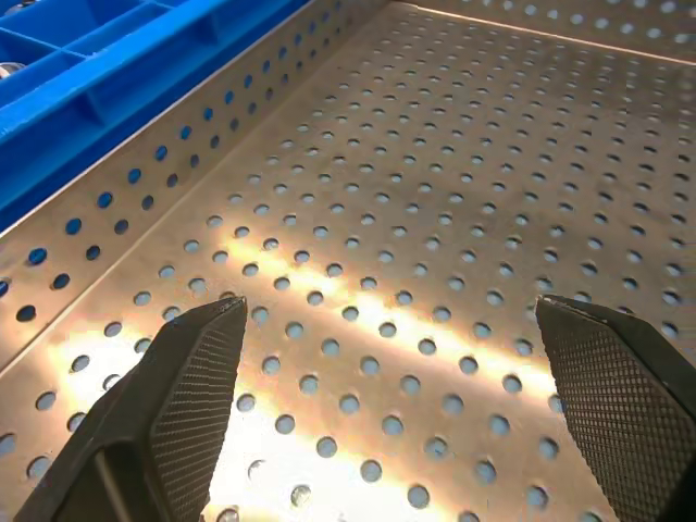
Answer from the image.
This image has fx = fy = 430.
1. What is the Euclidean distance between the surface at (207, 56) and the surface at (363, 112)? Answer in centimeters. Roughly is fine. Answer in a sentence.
Between the surface at (207, 56) and the surface at (363, 112), the distance is 10 cm.
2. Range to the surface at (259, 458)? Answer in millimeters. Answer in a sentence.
From the lens, the surface at (259, 458) is about 154 mm away.
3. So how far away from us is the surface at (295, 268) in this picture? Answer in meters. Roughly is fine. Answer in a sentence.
From the viewpoint of this photo, the surface at (295, 268) is 0.20 m away.
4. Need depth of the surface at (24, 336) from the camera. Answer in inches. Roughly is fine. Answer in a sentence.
Relative to the camera, the surface at (24, 336) sits at a depth of 7 in.
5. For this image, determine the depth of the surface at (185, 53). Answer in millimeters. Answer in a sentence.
Along the camera's viewing axis, the surface at (185, 53) is 217 mm out.
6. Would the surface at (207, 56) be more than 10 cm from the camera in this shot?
yes
